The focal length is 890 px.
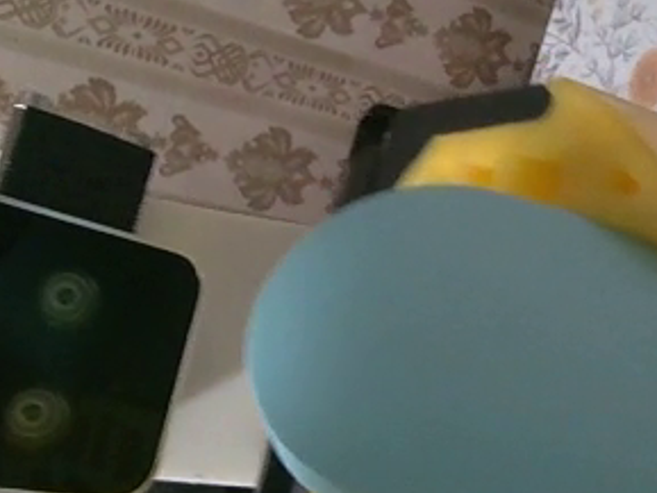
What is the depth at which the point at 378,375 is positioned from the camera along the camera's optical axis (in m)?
0.083

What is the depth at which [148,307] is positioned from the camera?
14.5 centimetres

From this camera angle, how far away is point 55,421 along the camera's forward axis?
13.9 cm

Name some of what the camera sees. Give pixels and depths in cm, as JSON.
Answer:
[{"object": "case", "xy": [524, 407], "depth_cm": 8.1}]

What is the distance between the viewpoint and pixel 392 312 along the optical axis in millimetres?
86

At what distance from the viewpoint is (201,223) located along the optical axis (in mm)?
165

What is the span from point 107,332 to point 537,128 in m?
0.072

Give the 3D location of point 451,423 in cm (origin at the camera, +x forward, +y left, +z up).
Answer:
(8.1, -1.1, -1.6)

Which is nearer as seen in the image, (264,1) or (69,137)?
(69,137)

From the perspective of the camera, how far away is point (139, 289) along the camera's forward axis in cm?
14.5

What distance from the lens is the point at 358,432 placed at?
82 millimetres

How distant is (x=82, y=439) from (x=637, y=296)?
0.295 ft

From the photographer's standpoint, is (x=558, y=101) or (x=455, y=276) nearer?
(x=455, y=276)

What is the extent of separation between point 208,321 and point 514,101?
6.9 centimetres

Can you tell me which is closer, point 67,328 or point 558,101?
point 558,101

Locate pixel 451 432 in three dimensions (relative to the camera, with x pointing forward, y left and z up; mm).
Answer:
(80, -11, -17)

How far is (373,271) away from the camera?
3.46 inches

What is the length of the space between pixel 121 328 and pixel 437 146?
5.6 centimetres
